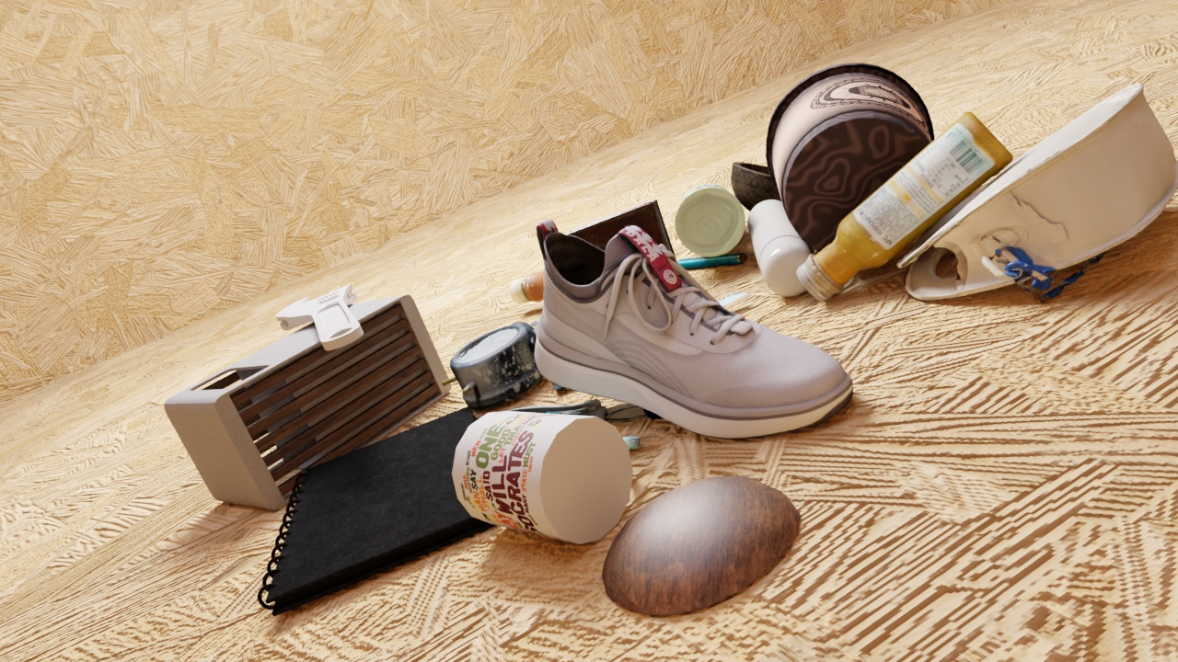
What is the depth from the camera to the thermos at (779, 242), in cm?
86.6
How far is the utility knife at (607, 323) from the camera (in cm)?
78.9
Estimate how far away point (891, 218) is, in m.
0.673
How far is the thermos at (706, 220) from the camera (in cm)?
101.6
